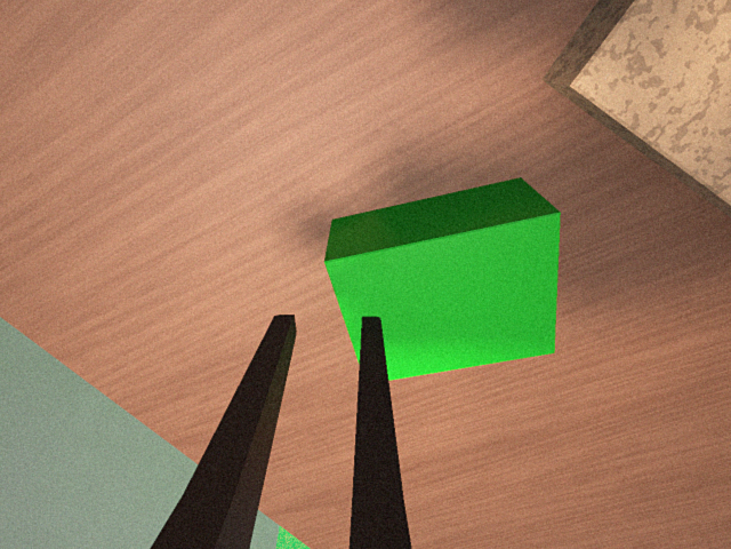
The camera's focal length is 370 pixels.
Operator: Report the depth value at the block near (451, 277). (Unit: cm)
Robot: 11.4 cm
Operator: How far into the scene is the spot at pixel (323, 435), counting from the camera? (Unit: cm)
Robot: 20.6 cm
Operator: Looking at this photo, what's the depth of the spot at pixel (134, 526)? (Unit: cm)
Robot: 48.8 cm
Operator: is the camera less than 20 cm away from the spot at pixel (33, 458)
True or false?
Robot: False
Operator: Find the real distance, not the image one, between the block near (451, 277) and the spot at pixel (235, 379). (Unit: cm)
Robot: 12.4 cm
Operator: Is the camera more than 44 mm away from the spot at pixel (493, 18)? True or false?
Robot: True
